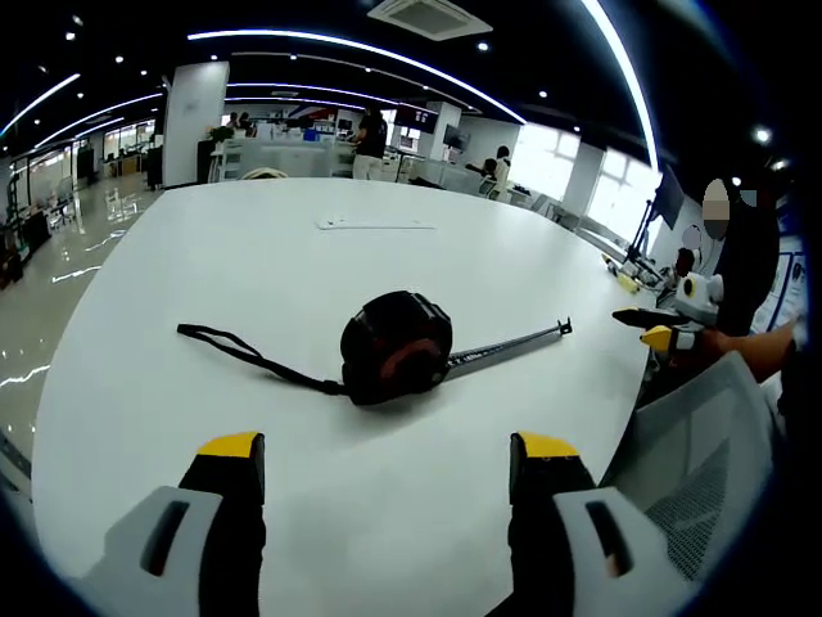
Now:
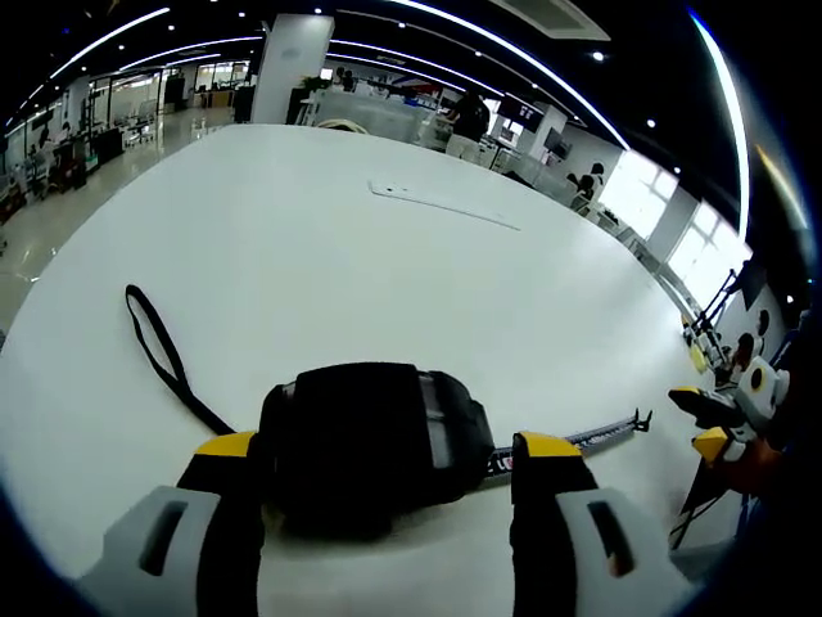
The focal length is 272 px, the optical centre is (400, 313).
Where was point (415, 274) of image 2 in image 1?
[376, 276]
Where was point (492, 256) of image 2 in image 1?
[422, 253]
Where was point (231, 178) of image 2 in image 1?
[207, 238]
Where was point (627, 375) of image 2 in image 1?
[549, 305]
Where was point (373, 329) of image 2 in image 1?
hidden
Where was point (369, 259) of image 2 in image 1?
[343, 274]
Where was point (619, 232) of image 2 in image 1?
[533, 201]
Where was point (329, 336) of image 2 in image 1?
[343, 320]
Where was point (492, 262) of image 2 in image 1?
[423, 257]
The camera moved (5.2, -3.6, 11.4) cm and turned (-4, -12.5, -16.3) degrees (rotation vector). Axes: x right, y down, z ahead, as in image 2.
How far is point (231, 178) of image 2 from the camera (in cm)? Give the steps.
Same point in image 1: (207, 238)
Lens distortion: too large to triangulate
Depth ≈ 31.4 cm
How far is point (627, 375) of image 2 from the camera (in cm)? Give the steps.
Same point in image 1: (549, 305)
Lens distortion: too large to triangulate
Depth ≈ 26.1 cm
